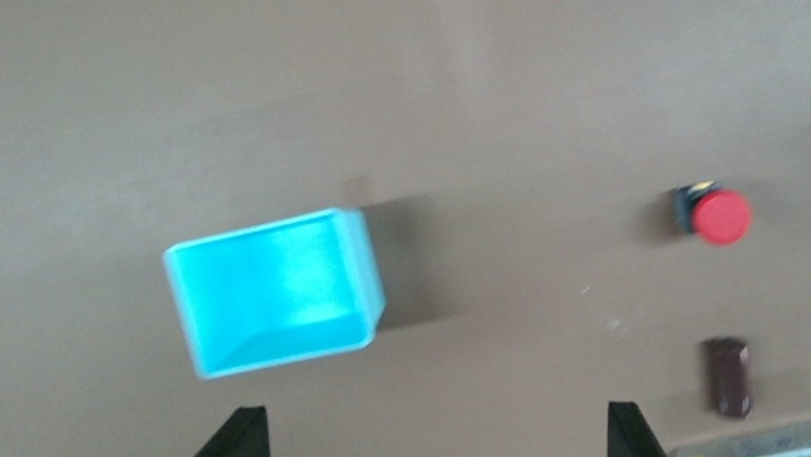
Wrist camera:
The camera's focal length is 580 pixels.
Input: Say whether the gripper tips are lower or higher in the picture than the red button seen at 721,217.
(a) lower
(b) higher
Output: a
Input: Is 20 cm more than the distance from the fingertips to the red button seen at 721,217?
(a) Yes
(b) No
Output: b
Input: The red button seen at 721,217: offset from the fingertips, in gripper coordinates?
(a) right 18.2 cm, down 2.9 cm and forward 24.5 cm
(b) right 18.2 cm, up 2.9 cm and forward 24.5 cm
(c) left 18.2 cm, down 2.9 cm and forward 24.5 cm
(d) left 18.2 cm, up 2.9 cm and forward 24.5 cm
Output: b
